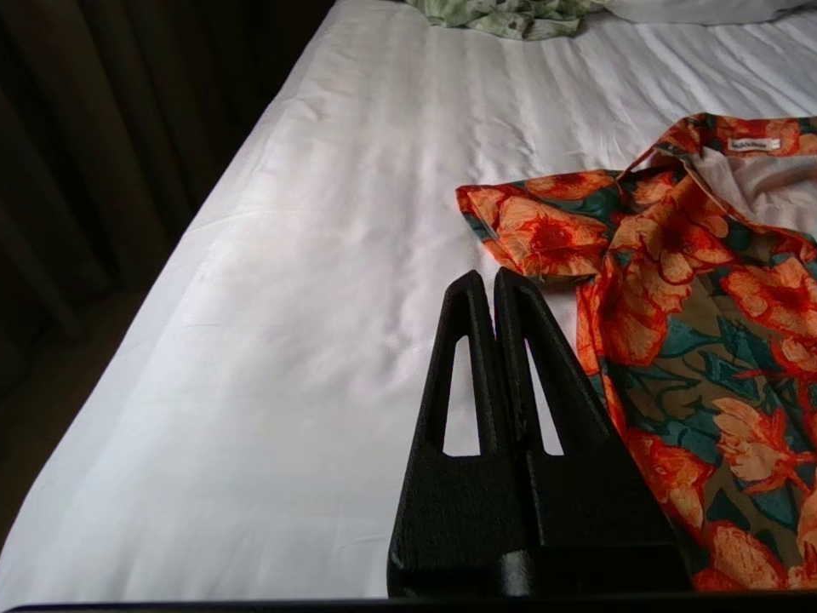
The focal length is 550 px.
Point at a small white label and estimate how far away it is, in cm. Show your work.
Pixel: (740, 143)
Endpoints: (728, 144), (780, 144)
Size in pixels = 780 - 728 = 52 px
Actual size ~ 6.0 cm
Depth = focal length * actual size / size in pixels = 550 * 6.0 / 52 = 63.5 cm
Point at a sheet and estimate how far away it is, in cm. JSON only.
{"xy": [214, 492], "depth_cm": 28.3}
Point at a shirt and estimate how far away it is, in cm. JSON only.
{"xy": [770, 258], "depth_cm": 50.2}
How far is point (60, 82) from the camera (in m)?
1.07
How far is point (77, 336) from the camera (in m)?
1.22
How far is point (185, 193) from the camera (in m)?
1.66
